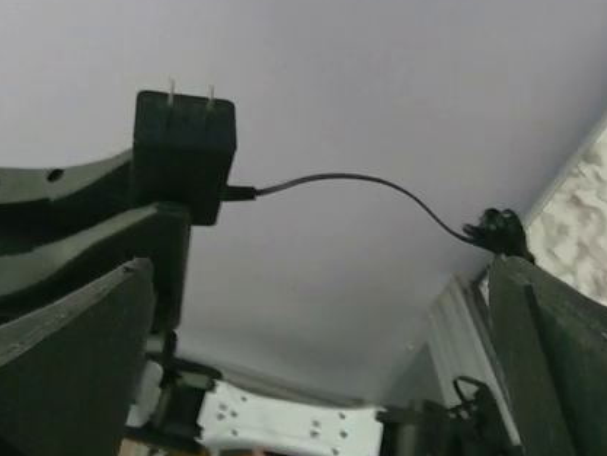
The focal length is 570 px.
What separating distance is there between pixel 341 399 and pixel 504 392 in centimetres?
35.1

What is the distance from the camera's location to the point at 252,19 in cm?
62.9

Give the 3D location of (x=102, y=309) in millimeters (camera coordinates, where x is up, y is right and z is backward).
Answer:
(-16, -40, -118)

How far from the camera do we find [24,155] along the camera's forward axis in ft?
2.33

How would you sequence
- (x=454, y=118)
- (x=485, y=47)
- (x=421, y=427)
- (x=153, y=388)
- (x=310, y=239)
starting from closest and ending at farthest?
(x=421, y=427)
(x=153, y=388)
(x=485, y=47)
(x=454, y=118)
(x=310, y=239)

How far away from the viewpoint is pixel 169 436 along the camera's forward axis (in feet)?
1.99

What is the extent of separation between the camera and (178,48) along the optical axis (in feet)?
2.11

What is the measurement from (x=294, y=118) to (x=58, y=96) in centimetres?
27.2

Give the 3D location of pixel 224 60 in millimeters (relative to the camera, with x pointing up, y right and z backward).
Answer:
(192, -90, -653)

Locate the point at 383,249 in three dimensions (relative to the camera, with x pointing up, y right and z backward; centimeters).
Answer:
(-3.0, 11.3, -80.3)

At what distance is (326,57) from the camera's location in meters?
0.66

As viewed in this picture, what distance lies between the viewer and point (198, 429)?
60.8 cm

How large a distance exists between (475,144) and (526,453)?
0.64m

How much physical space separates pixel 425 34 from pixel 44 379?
0.62 m

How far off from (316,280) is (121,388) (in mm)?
704

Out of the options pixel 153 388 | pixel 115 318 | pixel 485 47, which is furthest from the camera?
pixel 485 47

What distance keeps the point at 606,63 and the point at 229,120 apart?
624 mm

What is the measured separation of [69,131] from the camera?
695 mm

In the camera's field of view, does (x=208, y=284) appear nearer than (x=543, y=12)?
No

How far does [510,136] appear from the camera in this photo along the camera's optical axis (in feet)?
2.32

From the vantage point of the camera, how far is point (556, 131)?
27.71 inches

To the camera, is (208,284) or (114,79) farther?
(208,284)
